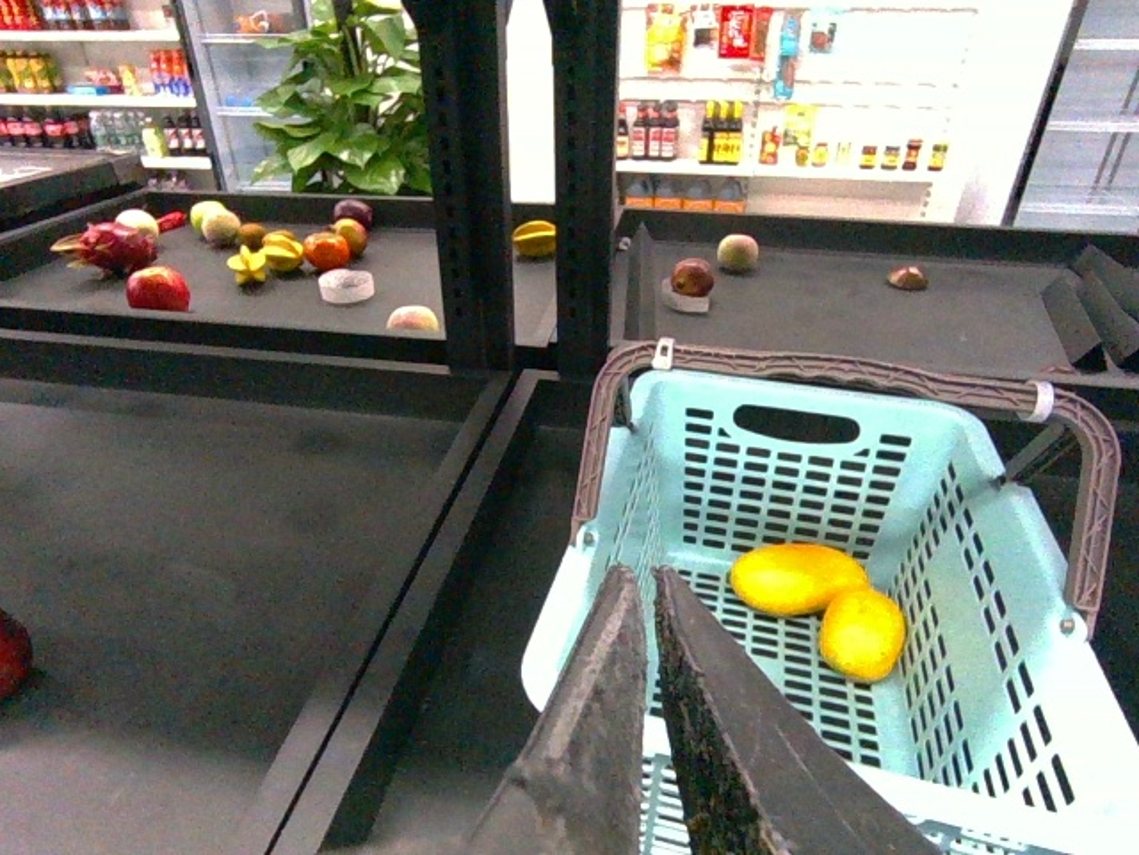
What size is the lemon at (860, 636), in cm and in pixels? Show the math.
Physical span ≈ 7.1 cm
Opposite edges: (843, 671), (882, 595)
Span in the image = √((882 − 843)² + (671 − 595)²) = 85 px
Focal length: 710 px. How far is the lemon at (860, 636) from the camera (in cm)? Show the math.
Distance = focal length × physical span / span in the image = 710 × 7.1 / 85 = 59.3 cm
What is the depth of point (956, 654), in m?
0.483
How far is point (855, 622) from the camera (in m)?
0.562
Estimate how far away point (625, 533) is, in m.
0.537
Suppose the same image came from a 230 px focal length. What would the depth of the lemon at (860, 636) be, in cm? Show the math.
Distance = focal length × physical span / span in the image = 230 × 7.1 / 85 = 19.2 cm
